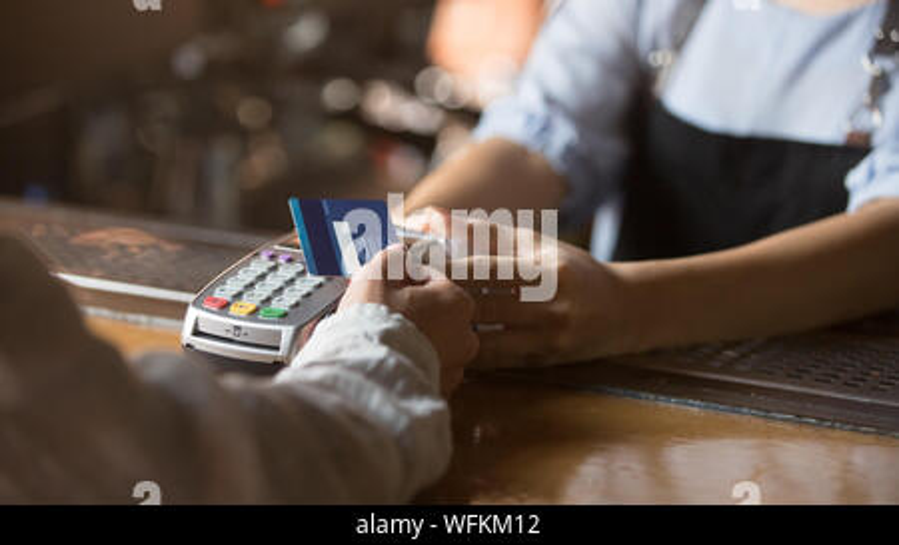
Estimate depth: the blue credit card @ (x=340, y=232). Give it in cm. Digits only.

103.3

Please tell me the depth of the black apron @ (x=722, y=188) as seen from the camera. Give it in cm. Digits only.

151.4

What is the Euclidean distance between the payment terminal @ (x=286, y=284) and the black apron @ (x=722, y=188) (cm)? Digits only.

57.6

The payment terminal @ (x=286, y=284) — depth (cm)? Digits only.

107.9

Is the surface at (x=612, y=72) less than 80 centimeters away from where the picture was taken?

no

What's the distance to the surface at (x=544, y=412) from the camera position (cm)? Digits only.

108.3

